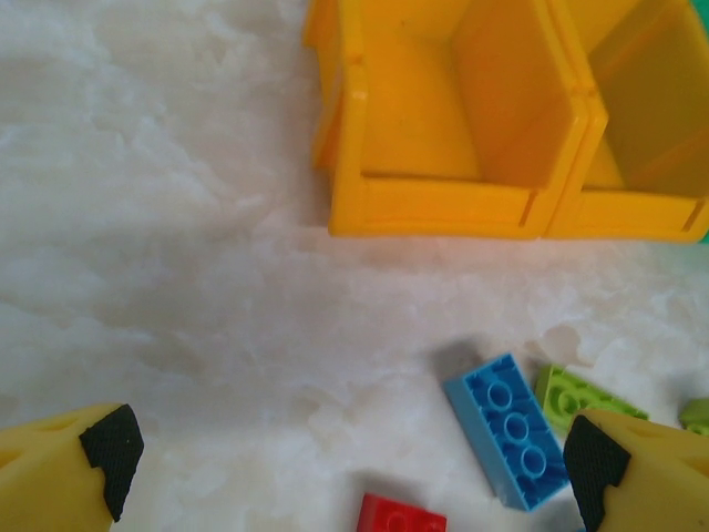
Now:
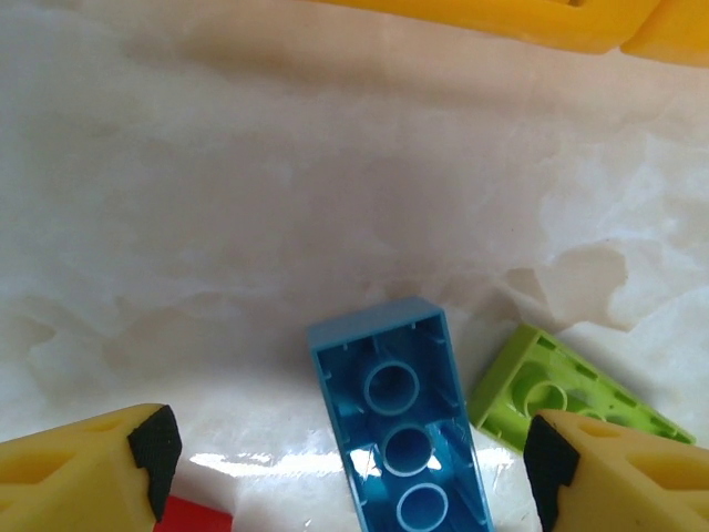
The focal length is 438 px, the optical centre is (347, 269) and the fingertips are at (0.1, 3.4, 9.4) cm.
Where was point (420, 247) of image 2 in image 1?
[481, 336]
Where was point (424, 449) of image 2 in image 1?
[523, 427]
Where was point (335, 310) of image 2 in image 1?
[451, 374]
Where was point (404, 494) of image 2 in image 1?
[523, 452]
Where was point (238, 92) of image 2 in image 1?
[385, 276]
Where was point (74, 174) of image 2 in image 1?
[322, 323]
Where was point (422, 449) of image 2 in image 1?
[523, 427]
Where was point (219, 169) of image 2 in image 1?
[384, 311]
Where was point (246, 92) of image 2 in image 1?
[388, 276]
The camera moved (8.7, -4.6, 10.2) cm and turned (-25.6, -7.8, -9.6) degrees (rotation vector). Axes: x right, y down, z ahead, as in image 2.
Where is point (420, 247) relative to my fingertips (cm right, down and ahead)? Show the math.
In image 1: (481, 336)
Lens distortion: small
With the camera's turn undone = (481, 336) rotated by (25.6, 7.8, 9.6) degrees = (557, 164)
Parallax in x = 557 − 420 = 137 px
Pixels from centre = 557 − 347 = 210 px
Depth = (focal length × move right − pixels from centre × move ahead) / parallax = (438 × 8.7 − 210 × 10.2) / 137 = (3810.6 − 2142) / 137 = 1668.6 / 137 = 12.2 cm
Right of the camera = (x − centre x) × depth / focal length = (420 − 347) × 12.2 / 438 = 2.0 cm
Down from the camera = (y − centre y) × depth / focal length = (247 − 269) × 12.2 / 438 = -0.6 cm
From the fingertips = (right, down, depth) − fingertips = (2.0, -0.6, 12.2) − (0.1, 3.4, 9.4) = (1.9, -4.0, 2.8) cm
Between the fingers? no
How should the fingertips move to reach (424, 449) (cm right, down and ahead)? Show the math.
In image 1: (523, 427)
Lens distortion: small
With the camera's turn undone = (523, 427) rotated by (25.6, 7.8, 9.6) degrees = (568, 260)
Parallax in y = 260 − 449 = -189 px
Pixels from centre = 260 − 269 = -9 px
Depth = (focal length × move down − pixels from centre × move ahead) / parallax = (438 × (-4.6) − (-9) × 10.2) / (-189) = (-2014.8 − (-91.8)) / (-189) = -1923 / (-189) = 10.2 cm
Right of the camera = (x − centre x) × depth / focal length = (424 − 347) × 10.2 / 438 = 1.8 cm
Down from the camera = (y − centre y) × depth / focal length = (449 − 269) × 10.2 / 438 = 4.2 cm
From the fingertips = (right, down, depth) − fingertips = (1.8, 4.2, 10.2) − (0.1, 3.4, 9.4) = (1.7, 0.8, 0.8) cm
Between the fingers? maybe
